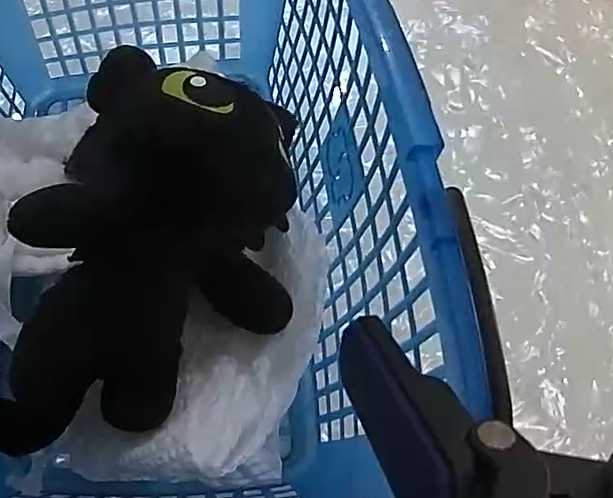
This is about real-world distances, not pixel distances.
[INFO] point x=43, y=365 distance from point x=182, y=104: 9 cm
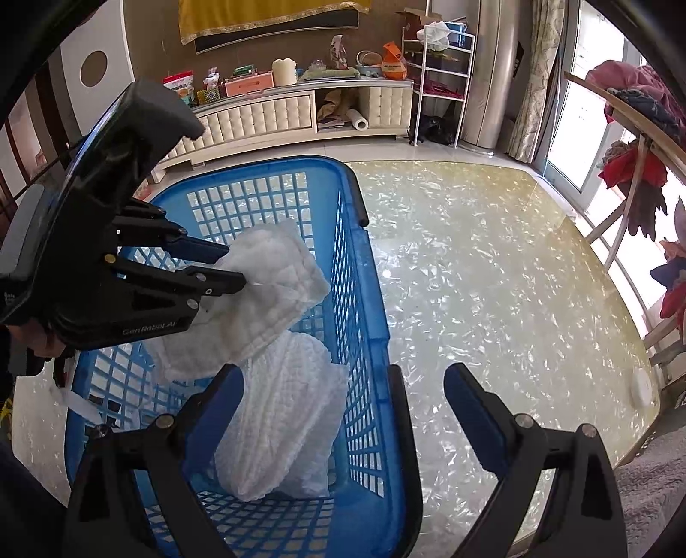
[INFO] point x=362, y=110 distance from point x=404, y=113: 27 cm
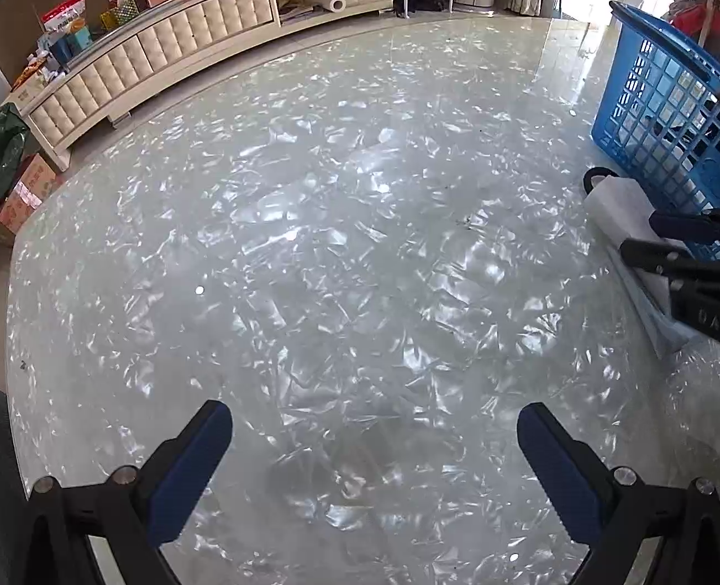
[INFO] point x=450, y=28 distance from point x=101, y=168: 43 cm
